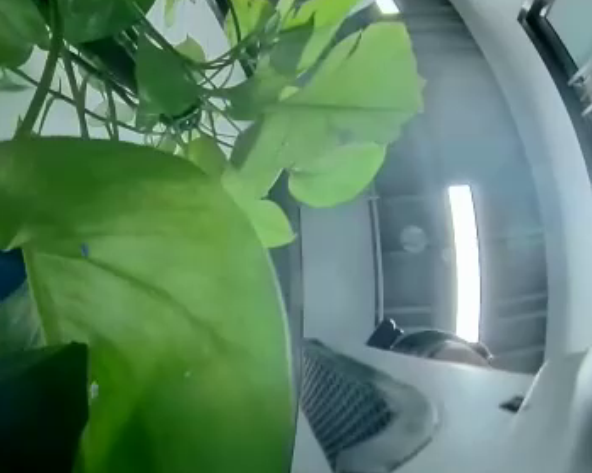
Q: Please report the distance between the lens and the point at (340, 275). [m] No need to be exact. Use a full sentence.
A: The point at (340, 275) appears at a camera distance of 2.1 meters.
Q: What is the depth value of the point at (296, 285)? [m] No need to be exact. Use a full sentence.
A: From the lens, the point at (296, 285) is about 2.1 meters away.
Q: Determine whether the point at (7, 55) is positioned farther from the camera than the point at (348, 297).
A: No
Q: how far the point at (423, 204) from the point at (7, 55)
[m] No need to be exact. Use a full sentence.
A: The real-world distance between the point at (423, 204) and the point at (7, 55) is approximately 2.6 meters.
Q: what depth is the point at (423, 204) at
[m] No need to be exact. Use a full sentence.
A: The range from the camera to the point at (423, 204) is 2.3 meters.
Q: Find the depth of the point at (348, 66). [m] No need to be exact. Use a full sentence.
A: Relative to the camera, the point at (348, 66) sits at a depth of 0.2 meters.
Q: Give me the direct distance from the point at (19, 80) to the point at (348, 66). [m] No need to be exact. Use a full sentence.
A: The distance of the point at (19, 80) from the point at (348, 66) is about 0.3 meters.
